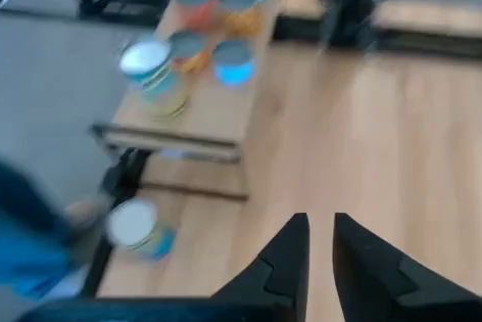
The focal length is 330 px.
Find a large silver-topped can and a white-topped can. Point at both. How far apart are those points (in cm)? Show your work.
Large silver-topped can: pixel (145, 58), depth ≈ 41.4 cm
White-topped can: pixel (139, 232), depth ≈ 46.2 cm
Gap across the image ≈ 22.9 cm
Depth gap = 46.2 − 41.4 = 4.8 cm
Straight-line distance = √(gap across the image² + depth gap²) = √(22.9² + 4.8²) = 23.4 cm
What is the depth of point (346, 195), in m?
0.599
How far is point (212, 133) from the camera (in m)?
0.477
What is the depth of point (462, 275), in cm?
53.4
